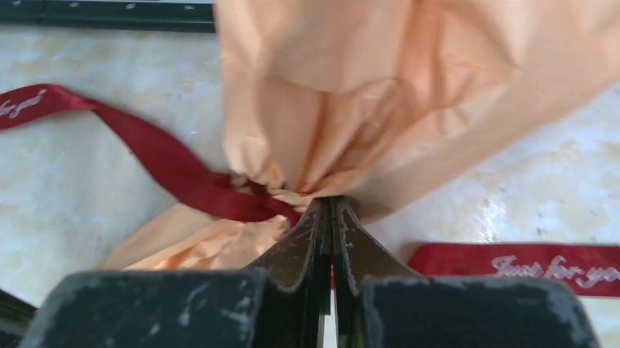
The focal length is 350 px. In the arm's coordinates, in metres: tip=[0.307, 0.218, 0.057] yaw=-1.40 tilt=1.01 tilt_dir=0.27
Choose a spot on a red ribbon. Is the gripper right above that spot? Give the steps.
Red ribbon: at (605, 270)
Where the gripper would land: (344, 203)
Offset right in the image ≈ 0.127 m
Offset up in the image ≈ -0.032 m
Image right, in the arm's axes = (cos(yaw), sin(yaw)) = (cos(-1.40), sin(-1.40)) = (0.170, -0.985)
Image up, in the arm's axes = (-sin(yaw), cos(yaw)) = (0.985, 0.170)
Move = offset right · image right + offset up · image up = 0.127 · (0.170, -0.985) + (-0.032) · (0.985, 0.170) = (-0.010, -0.131) m
New position = tip + move = (0.307, 0.218) + (-0.010, -0.131) = (0.297, 0.087) m
Length of the move = √((-0.010)² + (-0.131)²) = 0.131 m
Lined up (within 0.02 m)? 0.131 ≥ 0.02, so no
